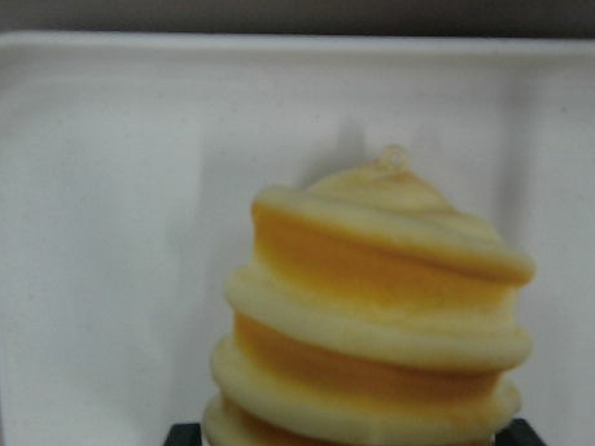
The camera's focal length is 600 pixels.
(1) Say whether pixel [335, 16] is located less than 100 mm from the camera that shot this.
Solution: nope
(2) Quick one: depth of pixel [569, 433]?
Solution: 152 mm
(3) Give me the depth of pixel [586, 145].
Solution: 136 mm
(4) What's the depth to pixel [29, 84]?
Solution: 142 mm
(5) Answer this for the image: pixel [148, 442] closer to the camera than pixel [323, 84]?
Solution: nope
